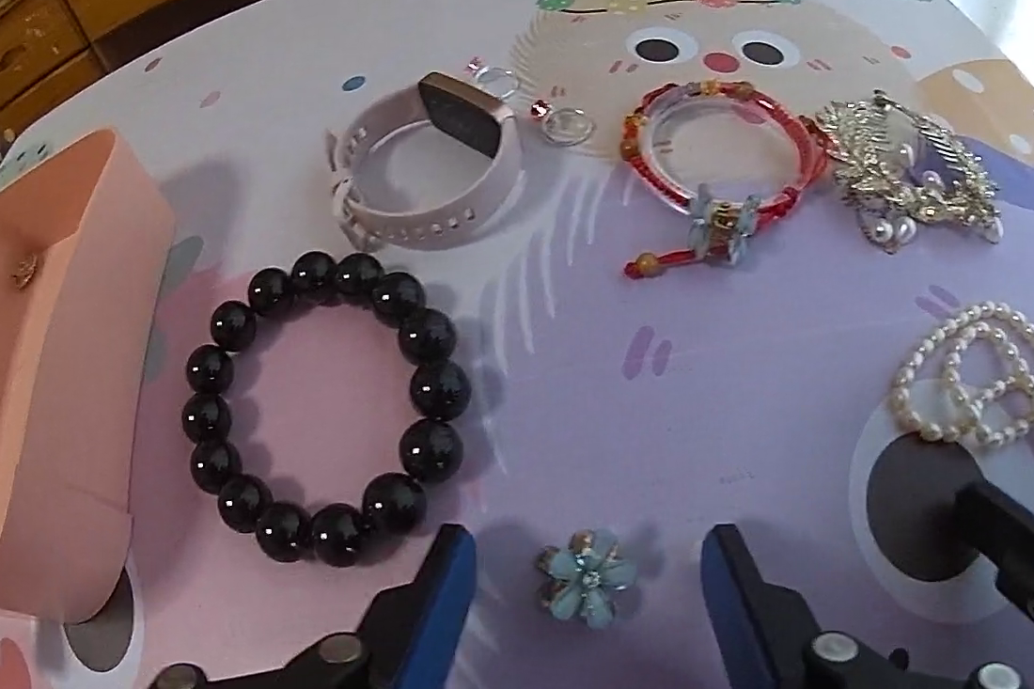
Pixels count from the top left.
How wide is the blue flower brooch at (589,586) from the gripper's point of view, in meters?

0.022

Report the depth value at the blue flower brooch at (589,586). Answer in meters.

0.123

